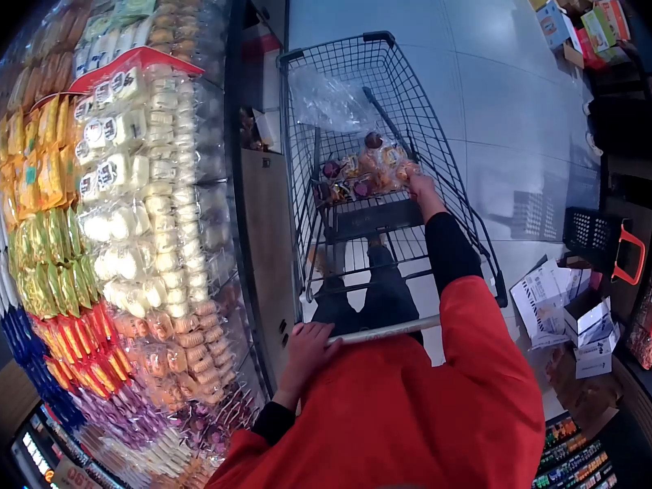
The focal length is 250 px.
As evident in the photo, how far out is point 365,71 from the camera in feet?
2.57

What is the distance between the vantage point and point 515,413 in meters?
0.14

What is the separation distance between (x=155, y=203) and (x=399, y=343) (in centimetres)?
61.1

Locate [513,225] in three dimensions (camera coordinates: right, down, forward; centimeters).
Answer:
(122.9, -13.7, 131.7)

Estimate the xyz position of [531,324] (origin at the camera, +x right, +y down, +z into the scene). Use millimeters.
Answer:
(1682, 637, 1470)

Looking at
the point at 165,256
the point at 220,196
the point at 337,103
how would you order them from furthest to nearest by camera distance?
1. the point at 337,103
2. the point at 220,196
3. the point at 165,256

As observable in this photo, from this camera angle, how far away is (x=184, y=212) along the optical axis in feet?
1.73

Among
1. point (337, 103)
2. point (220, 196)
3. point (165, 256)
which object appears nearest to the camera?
point (165, 256)

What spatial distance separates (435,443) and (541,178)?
1.80 metres

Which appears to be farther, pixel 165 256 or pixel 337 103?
pixel 337 103

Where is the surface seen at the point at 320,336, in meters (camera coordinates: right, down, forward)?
(-0.012, 0.204, 0.536)

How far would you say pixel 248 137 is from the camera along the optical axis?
1083 mm

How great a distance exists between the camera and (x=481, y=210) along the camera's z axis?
1.32 metres

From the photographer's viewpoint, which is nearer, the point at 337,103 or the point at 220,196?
the point at 220,196

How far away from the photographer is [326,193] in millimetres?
905

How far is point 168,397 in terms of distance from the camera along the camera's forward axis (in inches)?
18.06

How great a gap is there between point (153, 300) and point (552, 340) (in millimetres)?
2680

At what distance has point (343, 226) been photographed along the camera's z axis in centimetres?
79.6

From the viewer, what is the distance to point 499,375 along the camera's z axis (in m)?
0.19

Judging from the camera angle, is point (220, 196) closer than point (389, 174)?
Yes

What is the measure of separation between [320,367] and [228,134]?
0.70m

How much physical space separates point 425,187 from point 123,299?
0.75m

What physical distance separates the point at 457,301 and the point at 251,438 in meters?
0.44
